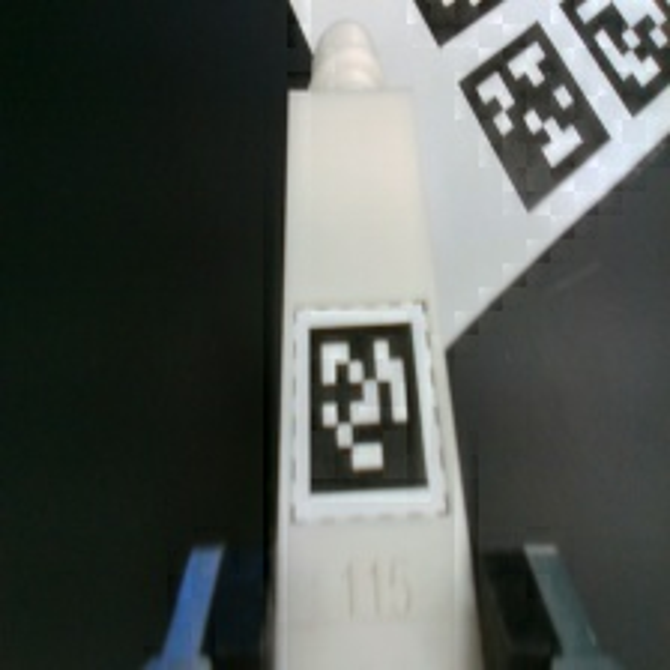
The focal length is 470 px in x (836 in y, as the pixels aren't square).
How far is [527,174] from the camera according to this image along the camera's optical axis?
201mm

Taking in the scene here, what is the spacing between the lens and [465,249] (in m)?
0.191

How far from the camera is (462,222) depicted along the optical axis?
0.194 metres

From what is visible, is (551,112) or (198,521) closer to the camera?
(198,521)

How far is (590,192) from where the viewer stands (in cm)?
19.9

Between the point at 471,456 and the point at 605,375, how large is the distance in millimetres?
55

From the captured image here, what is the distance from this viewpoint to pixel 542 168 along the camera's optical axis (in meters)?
0.202

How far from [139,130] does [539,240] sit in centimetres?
17.2

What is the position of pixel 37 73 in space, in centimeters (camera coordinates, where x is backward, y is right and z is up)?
(-21.8, -13.9, 6.7)

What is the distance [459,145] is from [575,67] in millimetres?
63

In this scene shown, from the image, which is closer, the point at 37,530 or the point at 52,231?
the point at 37,530

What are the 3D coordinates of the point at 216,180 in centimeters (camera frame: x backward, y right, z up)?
(-20.1, -5.2, 3.6)

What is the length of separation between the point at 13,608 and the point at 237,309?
0.301 feet

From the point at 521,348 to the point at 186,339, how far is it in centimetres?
12.7

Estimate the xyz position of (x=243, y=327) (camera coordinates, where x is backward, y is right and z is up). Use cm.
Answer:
(-18.1, -3.7, 0.0)

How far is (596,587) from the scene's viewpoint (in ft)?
0.512

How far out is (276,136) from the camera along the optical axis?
0.681 ft

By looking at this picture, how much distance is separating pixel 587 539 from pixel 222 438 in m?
0.127

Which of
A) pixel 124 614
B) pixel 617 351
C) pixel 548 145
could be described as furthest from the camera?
pixel 548 145

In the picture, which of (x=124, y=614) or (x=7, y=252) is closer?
(x=124, y=614)

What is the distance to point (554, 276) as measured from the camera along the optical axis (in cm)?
18.8

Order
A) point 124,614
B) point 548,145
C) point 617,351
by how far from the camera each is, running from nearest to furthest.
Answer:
1. point 124,614
2. point 617,351
3. point 548,145

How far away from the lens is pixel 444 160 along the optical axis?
20.3cm
